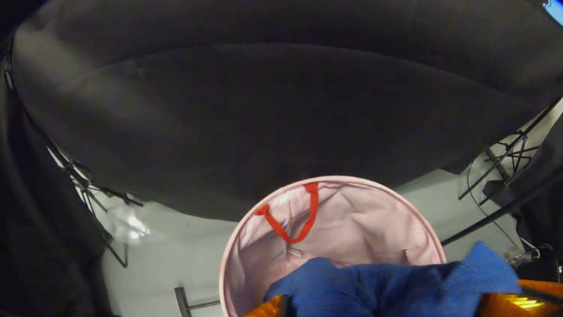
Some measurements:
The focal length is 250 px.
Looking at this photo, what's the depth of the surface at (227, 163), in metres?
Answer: 0.598
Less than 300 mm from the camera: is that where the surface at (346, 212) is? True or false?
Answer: False
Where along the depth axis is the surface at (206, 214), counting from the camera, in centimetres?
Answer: 83.9
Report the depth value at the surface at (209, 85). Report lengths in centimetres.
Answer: 41.7
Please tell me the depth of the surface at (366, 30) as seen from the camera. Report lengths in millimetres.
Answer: 330
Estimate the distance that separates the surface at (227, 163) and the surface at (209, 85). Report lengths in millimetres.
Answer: 249
